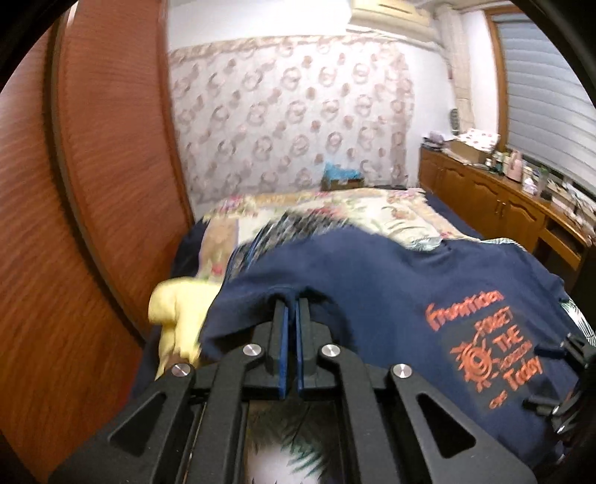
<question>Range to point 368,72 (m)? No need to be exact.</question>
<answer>about 1.5 m</answer>
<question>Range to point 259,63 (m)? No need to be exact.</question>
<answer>about 1.4 m</answer>
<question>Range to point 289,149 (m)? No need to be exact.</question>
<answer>about 1.9 m</answer>
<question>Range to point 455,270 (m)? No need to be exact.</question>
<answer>about 0.3 m</answer>
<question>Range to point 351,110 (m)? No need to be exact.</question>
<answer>about 1.7 m</answer>
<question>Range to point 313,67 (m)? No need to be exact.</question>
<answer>about 1.5 m</answer>
